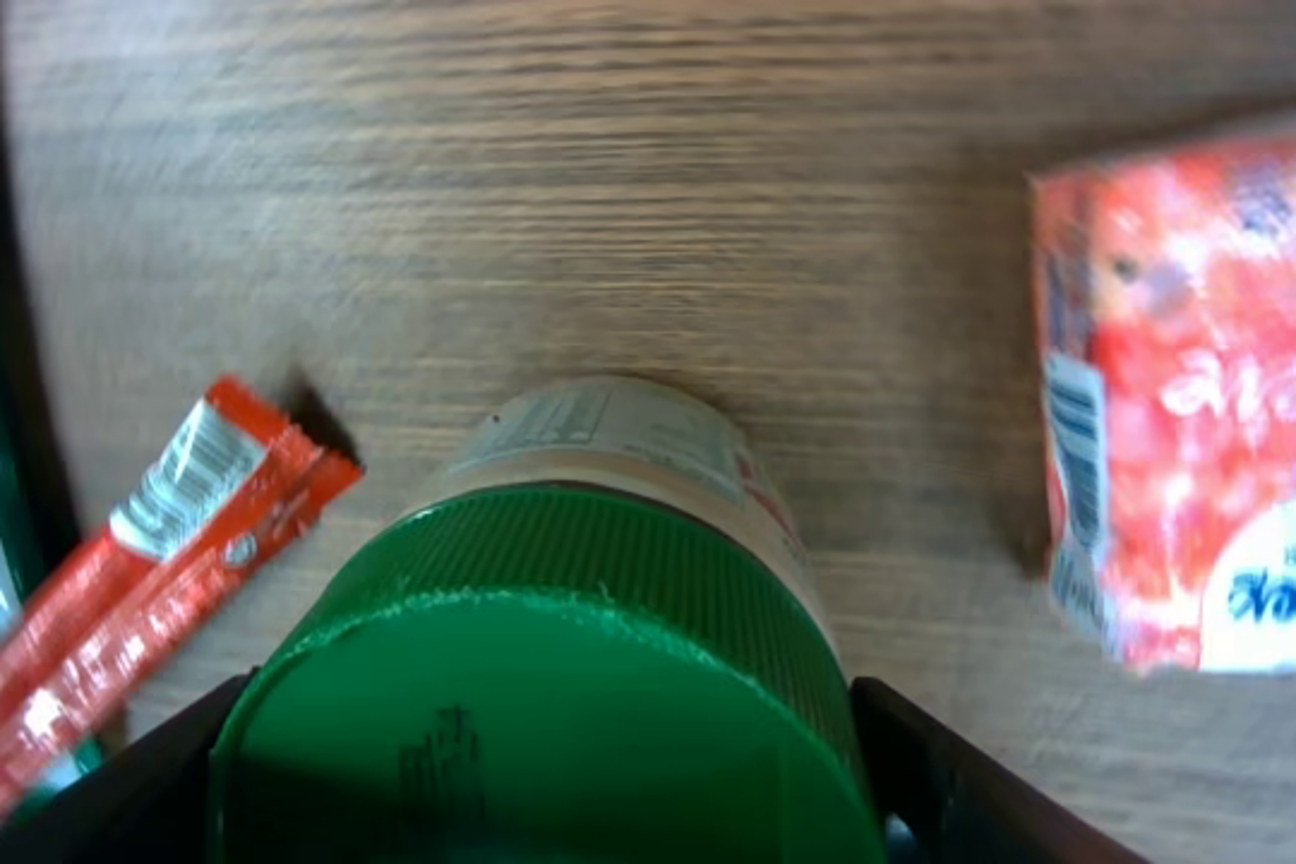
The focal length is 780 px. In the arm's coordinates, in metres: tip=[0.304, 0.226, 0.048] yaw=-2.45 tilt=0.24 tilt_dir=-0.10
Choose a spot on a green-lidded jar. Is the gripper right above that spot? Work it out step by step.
Green-lidded jar: at (548, 692)
Going straight down, the gripper lands at: (552, 716)
Offset right in the image ≈ 0.003 m
Offset up in the image ≈ 0.019 m
Image right, in the arm's axes = (cos(yaw), sin(yaw)) = (cos(-2.45), sin(-2.45)) = (-0.770, -0.638)
Image up, in the arm's axes = (-sin(yaw), cos(yaw)) = (0.638, -0.770)
Move = offset right × image right + offset up × image up = 0.003 × (-0.770, -0.638) + 0.019 × (0.638, -0.770) = (0.010, -0.017) m
Target = tip + move = (0.304, 0.226) + (0.010, -0.017) = (0.314, 0.209) m
Length of the move = √(0.010² + (-0.017)²) = 0.01972 m
Lined up (within 0.02 m)? 0.01972 < 0.02, so yes
